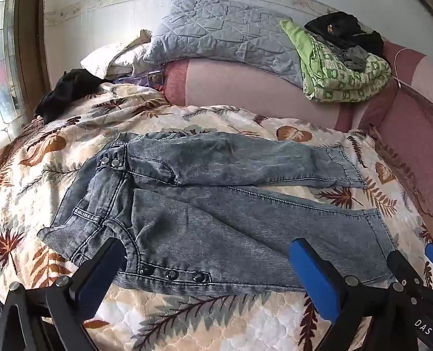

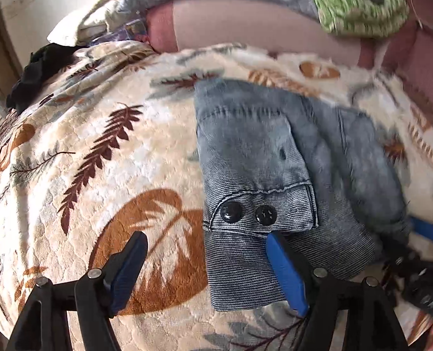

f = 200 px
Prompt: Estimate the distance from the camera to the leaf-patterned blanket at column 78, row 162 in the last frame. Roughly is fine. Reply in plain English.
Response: The distance between the camera and the leaf-patterned blanket at column 78, row 162 in the last frame comes out to 9 in.

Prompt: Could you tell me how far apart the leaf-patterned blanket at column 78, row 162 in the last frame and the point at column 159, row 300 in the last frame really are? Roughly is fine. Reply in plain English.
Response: The Euclidean distance from the leaf-patterned blanket at column 78, row 162 in the last frame to the point at column 159, row 300 in the last frame measures 8 in.

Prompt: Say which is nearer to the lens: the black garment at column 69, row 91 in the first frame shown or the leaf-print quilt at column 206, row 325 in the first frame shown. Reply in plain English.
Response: Out of the black garment at column 69, row 91 in the first frame shown and the leaf-print quilt at column 206, row 325 in the first frame shown, closest to the camera is the leaf-print quilt.

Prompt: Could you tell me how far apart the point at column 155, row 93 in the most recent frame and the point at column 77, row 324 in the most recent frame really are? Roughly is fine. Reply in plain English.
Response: The straight-line distance between the point at column 155, row 93 in the most recent frame and the point at column 77, row 324 in the most recent frame is 14 in.

